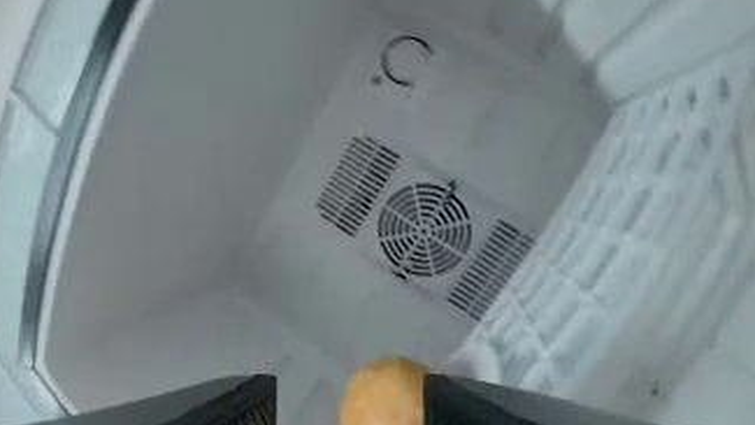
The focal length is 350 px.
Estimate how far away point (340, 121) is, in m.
0.318
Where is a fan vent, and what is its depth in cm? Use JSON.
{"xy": [426, 233], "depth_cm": 30.0}
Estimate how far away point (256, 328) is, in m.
0.325
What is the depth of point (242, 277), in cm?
35.7
